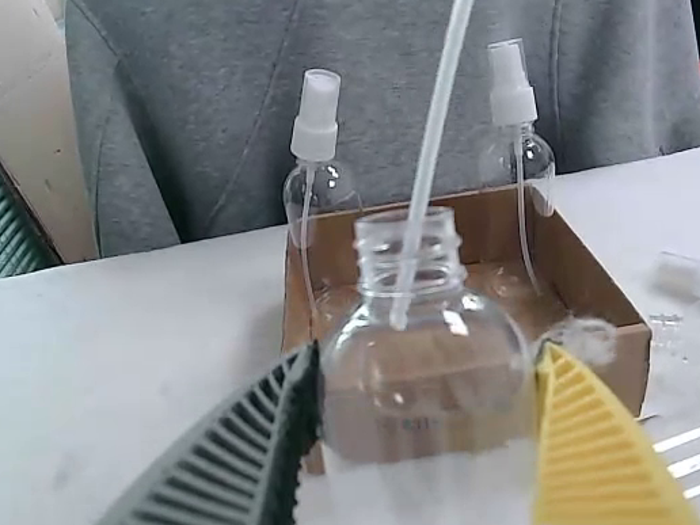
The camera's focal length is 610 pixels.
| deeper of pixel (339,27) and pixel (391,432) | pixel (339,27) |
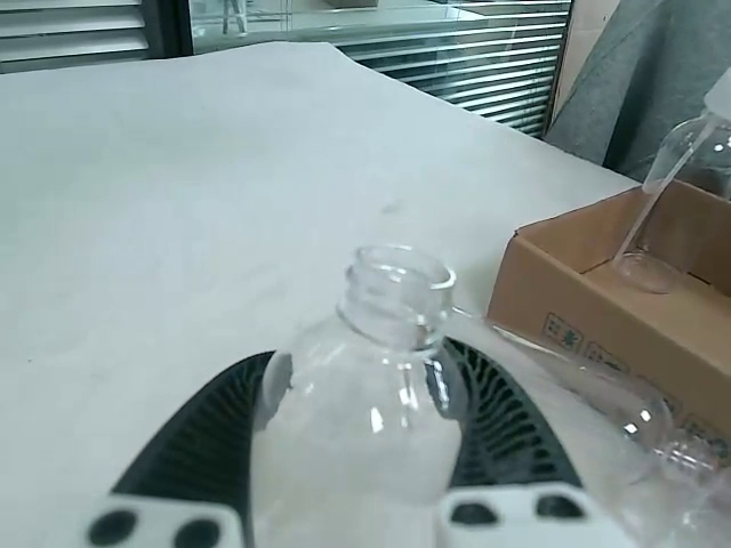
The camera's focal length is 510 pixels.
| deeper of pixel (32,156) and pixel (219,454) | pixel (32,156) |
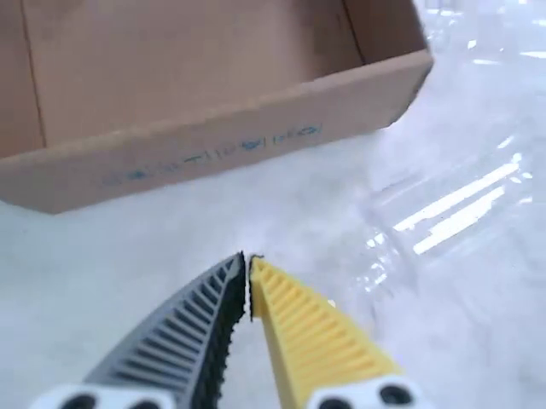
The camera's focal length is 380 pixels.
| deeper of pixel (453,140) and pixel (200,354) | pixel (453,140) |
